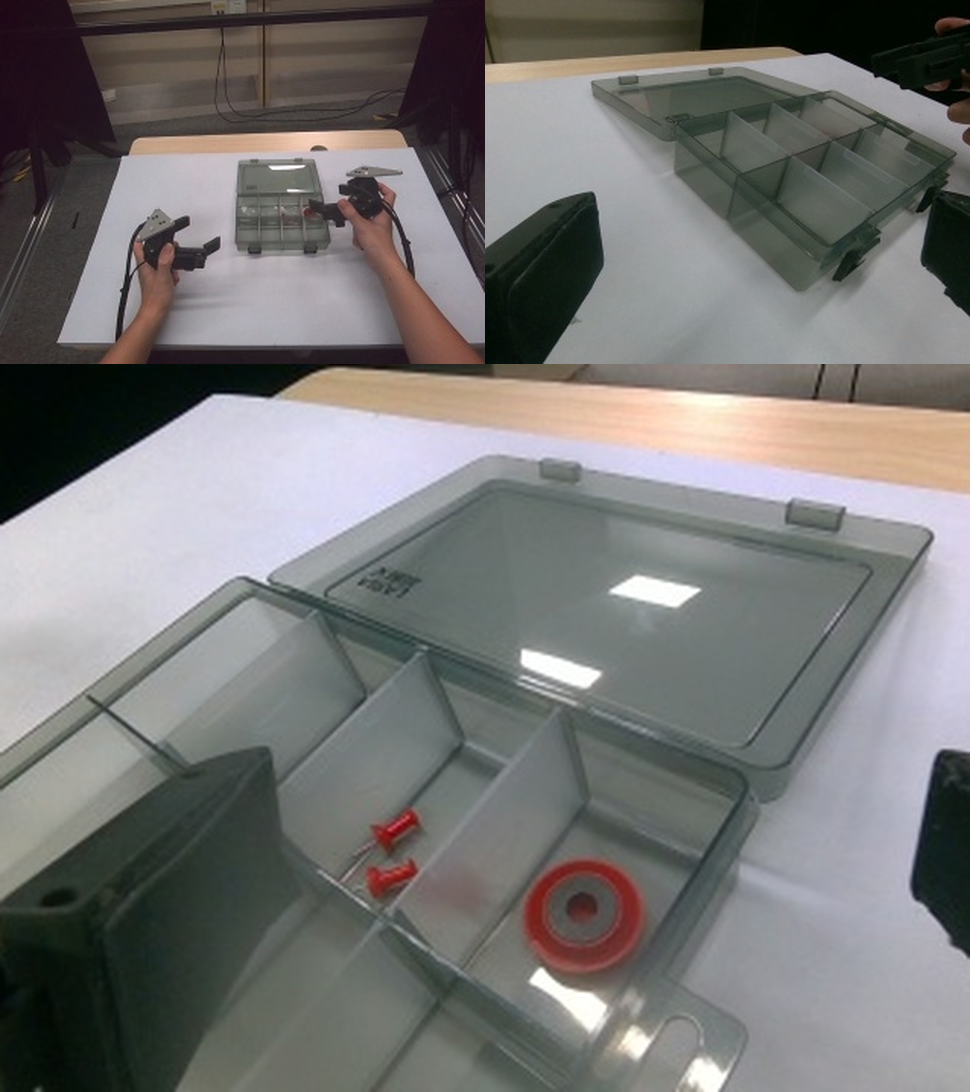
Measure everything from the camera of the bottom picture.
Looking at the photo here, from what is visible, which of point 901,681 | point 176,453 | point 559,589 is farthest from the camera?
point 176,453

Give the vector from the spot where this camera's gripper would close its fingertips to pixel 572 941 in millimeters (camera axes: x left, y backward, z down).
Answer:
(-3, -43, 44)

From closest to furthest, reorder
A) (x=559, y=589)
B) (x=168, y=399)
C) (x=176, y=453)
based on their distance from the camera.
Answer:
1. (x=559, y=589)
2. (x=176, y=453)
3. (x=168, y=399)

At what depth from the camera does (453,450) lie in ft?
1.17

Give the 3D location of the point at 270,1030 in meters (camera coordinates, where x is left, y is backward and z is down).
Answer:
(0.053, -0.169, 0.076)

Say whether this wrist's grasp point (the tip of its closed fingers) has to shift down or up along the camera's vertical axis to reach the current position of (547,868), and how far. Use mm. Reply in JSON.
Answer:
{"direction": "down", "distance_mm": 32}

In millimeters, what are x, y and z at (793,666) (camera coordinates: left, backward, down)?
(-95, -197, -19)

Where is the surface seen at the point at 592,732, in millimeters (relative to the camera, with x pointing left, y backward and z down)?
(-26, -159, 1)

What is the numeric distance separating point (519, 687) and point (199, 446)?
392 mm

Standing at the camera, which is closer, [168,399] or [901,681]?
[901,681]

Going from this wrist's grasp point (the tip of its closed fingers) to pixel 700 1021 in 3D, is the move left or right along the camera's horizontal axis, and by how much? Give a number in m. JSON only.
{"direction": "right", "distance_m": 0.020}

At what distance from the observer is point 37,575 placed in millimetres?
386

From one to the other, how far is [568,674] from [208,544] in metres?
0.23

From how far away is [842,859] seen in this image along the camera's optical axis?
0.16m

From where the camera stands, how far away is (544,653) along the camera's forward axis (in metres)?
0.23

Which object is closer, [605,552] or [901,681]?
[901,681]

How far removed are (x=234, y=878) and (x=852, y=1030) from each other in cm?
12.9

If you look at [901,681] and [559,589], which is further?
[559,589]

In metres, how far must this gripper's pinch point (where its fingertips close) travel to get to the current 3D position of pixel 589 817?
0.08

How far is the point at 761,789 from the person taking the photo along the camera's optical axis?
17.0 centimetres

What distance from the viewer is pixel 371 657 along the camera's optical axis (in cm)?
22.3

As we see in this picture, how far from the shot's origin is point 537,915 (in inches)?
6.33

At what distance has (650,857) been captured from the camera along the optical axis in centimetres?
17.1

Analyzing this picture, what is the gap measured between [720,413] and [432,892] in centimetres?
33.0

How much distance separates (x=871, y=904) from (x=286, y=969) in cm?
14.8

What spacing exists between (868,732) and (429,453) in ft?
0.90

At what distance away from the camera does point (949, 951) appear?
13.7 cm
